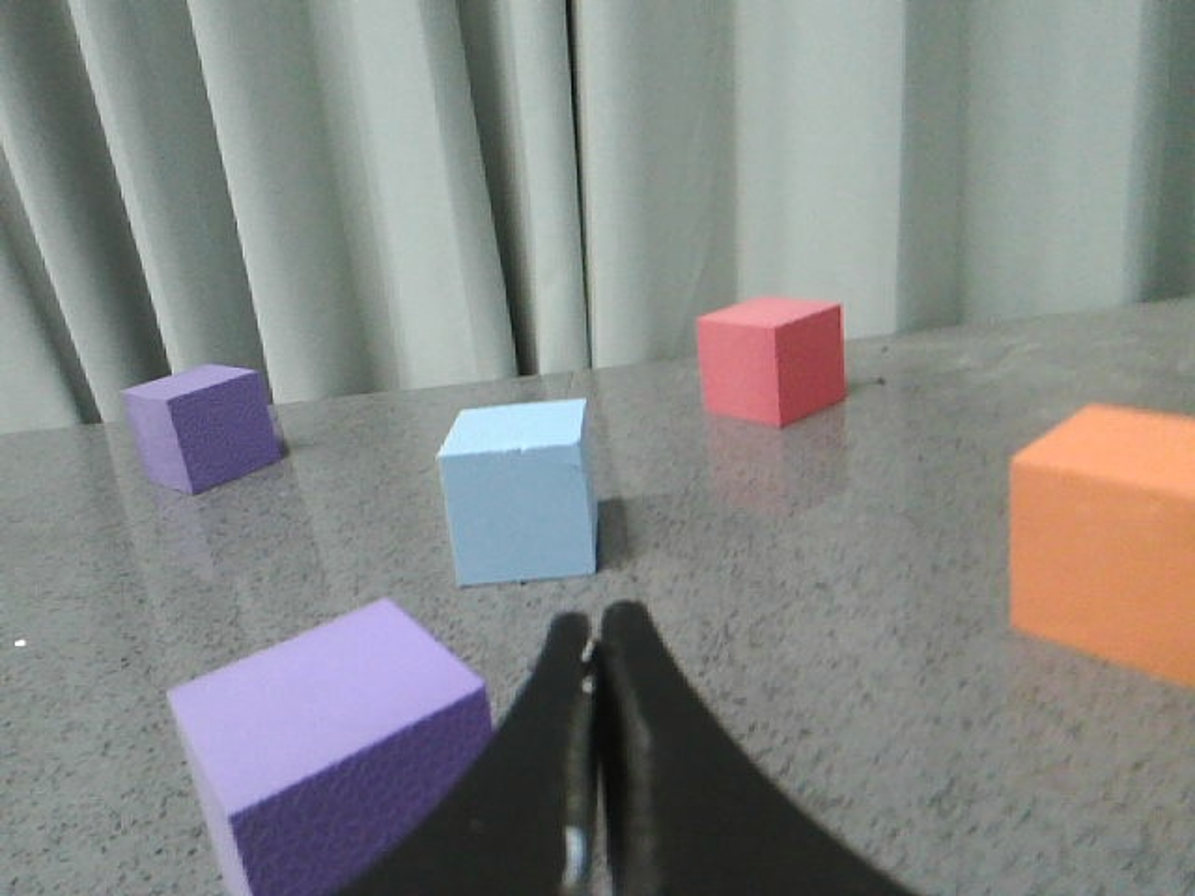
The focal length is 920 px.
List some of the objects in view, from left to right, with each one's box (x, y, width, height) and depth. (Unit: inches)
- gray curtain: [0, 0, 1195, 431]; 27.9 in
- purple cube: [123, 364, 159, 131]; 21.4 in
- purple cube: [170, 599, 321, 297]; 8.0 in
- light blue cube: [437, 399, 161, 187]; 15.1 in
- red cube: [696, 297, 150, 130]; 20.4 in
- orange cube: [1010, 405, 185, 280]; 11.0 in

